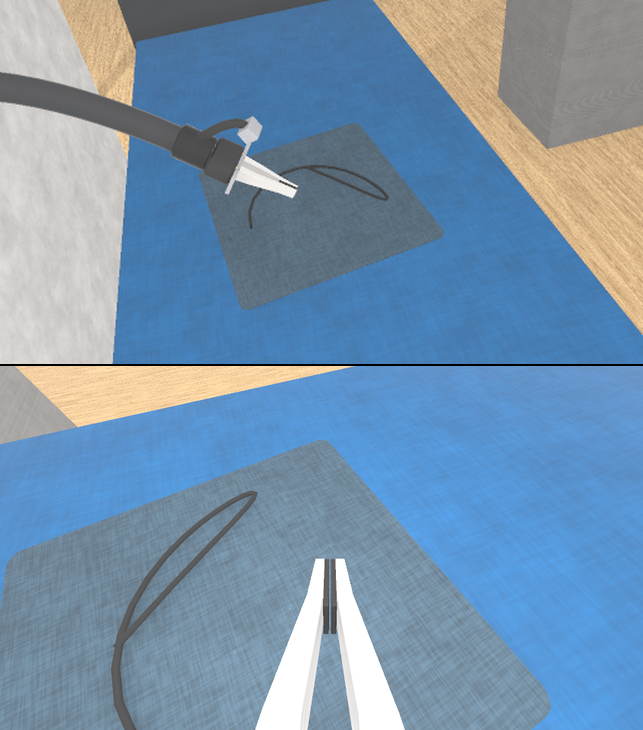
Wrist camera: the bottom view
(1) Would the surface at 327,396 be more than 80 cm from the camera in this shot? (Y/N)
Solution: N
